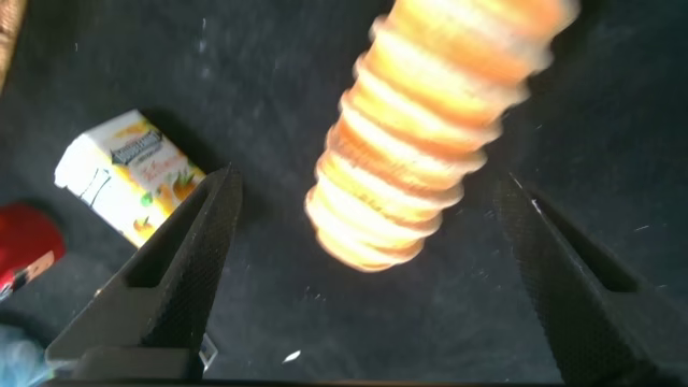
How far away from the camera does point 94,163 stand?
0.17 metres

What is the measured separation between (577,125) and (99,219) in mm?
305

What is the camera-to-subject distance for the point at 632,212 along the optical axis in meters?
0.16

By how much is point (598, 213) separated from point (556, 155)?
0.121 ft

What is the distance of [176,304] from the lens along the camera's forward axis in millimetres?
76

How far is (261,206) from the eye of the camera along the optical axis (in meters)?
0.21

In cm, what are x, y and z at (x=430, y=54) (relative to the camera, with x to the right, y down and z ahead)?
(2.9, -4.6, 11.3)

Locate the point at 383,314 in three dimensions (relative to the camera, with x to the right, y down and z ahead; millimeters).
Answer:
(28, 78, 233)

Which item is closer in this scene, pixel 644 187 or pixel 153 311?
pixel 153 311

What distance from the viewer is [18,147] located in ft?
0.78

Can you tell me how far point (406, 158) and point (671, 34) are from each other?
10.0 cm

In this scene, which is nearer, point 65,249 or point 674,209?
point 674,209

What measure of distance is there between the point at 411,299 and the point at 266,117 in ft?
0.46

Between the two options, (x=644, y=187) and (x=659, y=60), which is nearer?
(x=659, y=60)

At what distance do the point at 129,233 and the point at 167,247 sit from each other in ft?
0.43

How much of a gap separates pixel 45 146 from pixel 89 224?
0.209ft

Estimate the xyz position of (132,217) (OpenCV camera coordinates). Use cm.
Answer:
(-11.1, 1.1, 18.5)

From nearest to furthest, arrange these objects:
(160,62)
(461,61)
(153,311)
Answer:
1. (153,311)
2. (461,61)
3. (160,62)

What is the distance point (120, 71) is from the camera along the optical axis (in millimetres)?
185

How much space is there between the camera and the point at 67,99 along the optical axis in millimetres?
204

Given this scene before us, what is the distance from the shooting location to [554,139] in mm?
148

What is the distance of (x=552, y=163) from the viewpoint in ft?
0.51

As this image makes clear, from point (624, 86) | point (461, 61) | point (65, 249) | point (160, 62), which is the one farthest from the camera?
point (65, 249)
